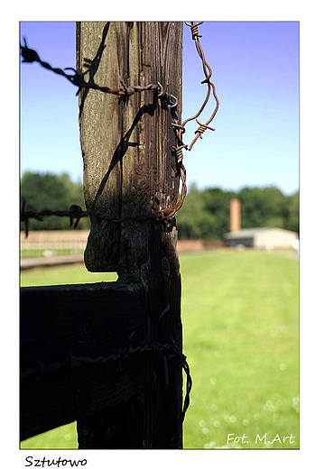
Estimate depth: the horizontal wooden rail. Round it. Don't use digits.
Eighty-one centimetres
The surface at (91, 144): more than 200 centimetres from the lens or not? Yes or no?
No
What's the range from the camera to the surface at (81, 301)? Round it. Don't use digits.
Eighty-two centimetres
what is distance of the surface at (128, 124) to the camera
Round it. Don't use digits.
Eighty-nine centimetres
how far away is the surface at (23, 355) from the camera in this shot
Round it. Don't use digits.
Seventy-eight centimetres
How far apart are the horizontal wooden rail located at (78, 352) and the surface at (81, 301) in real space, point to point? Round it. Don't use digits.
Seven centimetres
What distance is there between the surface at (91, 144) and the surface at (128, 124)? Round it. Don't use digits.
Seven centimetres
